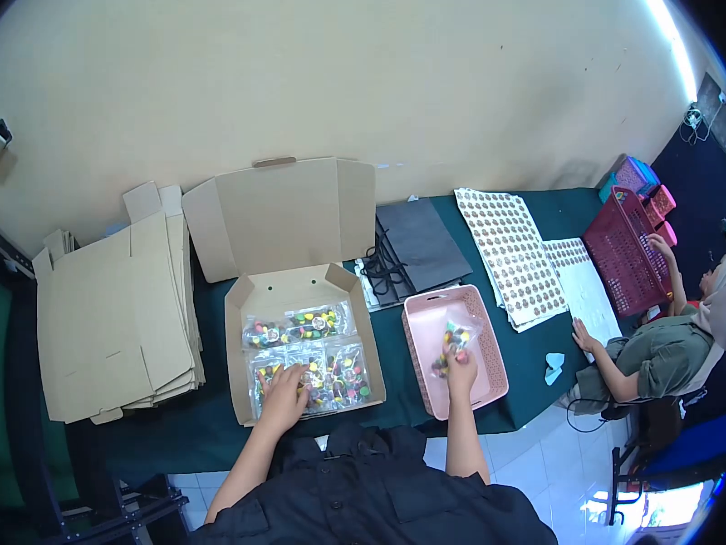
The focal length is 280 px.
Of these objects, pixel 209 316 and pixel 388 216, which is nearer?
pixel 209 316

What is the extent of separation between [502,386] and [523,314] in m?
0.26

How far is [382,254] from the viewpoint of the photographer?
0.79 metres

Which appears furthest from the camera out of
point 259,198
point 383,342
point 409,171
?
point 409,171

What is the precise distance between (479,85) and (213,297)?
38.86 inches

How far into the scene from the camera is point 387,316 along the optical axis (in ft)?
2.43

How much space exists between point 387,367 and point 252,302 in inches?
15.78

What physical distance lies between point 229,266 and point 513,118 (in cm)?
98.3

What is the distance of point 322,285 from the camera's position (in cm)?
76.4

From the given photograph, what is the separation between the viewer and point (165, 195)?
1.685 feet

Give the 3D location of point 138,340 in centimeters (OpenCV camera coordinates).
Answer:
(-40.2, 12.3, 36.8)

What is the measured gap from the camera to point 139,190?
1.558 ft

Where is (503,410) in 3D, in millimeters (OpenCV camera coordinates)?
(382, 362, 606)

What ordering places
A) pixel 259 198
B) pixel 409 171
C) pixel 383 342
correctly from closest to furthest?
pixel 259 198, pixel 383 342, pixel 409 171

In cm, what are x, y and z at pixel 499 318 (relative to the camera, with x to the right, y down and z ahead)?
(41.1, 13.3, 75.4)

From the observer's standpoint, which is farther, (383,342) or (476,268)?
(476,268)

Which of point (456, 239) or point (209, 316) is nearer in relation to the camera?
point (209, 316)

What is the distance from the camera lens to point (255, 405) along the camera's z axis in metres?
0.56

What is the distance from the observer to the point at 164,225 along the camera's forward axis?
1.652 feet

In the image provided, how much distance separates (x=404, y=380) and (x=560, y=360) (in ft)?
1.78

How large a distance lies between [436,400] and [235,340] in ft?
1.73

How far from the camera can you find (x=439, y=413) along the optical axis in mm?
601

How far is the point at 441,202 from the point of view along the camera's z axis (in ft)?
3.04
